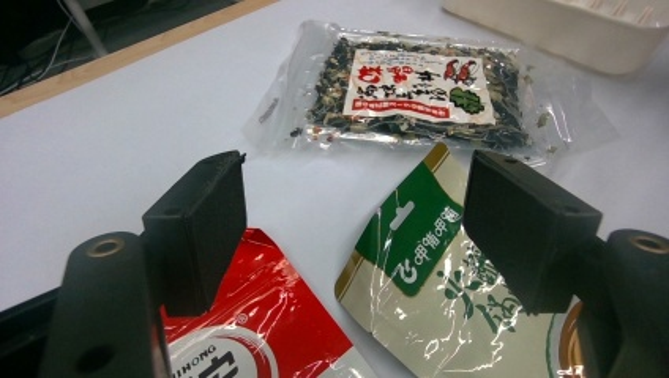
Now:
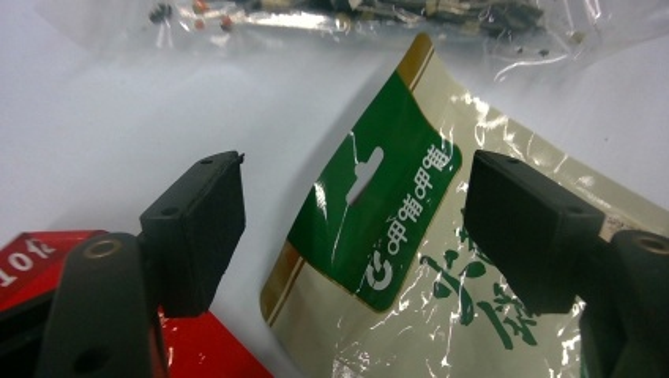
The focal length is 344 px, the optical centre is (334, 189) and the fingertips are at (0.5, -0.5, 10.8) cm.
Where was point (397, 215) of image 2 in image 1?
[422, 241]
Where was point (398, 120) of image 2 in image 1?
[424, 187]
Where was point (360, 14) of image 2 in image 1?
[406, 134]
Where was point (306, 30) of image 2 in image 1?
[374, 142]
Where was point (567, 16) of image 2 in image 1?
[546, 137]
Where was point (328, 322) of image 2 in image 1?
[375, 294]
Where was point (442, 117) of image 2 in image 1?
[455, 192]
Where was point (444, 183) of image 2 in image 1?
[455, 230]
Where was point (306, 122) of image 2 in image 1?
[371, 191]
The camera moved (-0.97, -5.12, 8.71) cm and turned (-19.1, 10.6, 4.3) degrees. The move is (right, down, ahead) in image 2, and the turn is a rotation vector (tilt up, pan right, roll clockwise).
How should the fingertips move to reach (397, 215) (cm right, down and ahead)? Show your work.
In image 1: (422, 241)
Lens distortion: small
Corrected for the turn = (422, 241) rotated by (19.1, -10.6, -4.3) degrees = (356, 121)
Parallax in y = 121 - 215 = -94 px
Pixels from centre = 121 - 189 = -68 px
Depth = (focal length * move down - pixels from centre * move ahead) / parallax = (344 * (-5.12) - (-68) * 8.71) / (-94) = (-1761.28 - (-592.28)) / (-94) = -1169 / (-94) = 12.4 cm
Right of the camera = (x - centre x) * depth / focal length = (397 - 334) * 12.4 / 344 = 2.3 cm
Down from the camera = (y - centre y) * depth / focal length = (215 - 189) * 12.4 / 344 = 0.9 cm
From the fingertips = (right, down, depth) - fingertips = (2.3, 0.9, 12.4) - (0.5, -0.5, 10.8) = (1.8, 1.4, 1.6) cm
Would the fingertips close on that exact spot? no
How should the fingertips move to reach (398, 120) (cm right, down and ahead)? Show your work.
In image 1: (424, 187)
Lens distortion: small
Corrected for the turn = (424, 187) rotated by (19.1, -10.6, -4.3) degrees = (357, 65)
Parallax in y = 65 - 120 = -55 px
Pixels from centre = 65 - 189 = -124 px
Depth = (focal length * move down - pixels from centre * move ahead) / parallax = (344 * (-5.12) - (-124) * 8.71) / (-55) = (-1761.28 - (-1080.04)) / (-55) = -681.24 / (-55) = 12.4 cm
Right of the camera = (x - centre x) * depth / focal length = (398 - 334) * 12.4 / 344 = 2.3 cm
Down from the camera = (y - centre y) * depth / focal length = (120 - 189) * 12.4 / 344 = -2.5 cm
From the fingertips = (right, down, depth) - fingertips = (2.3, -2.5, 12.4) - (0.5, -0.5, 10.8) = (1.8, -2.0, 1.6) cm
Would the fingertips close on that exact spot? no
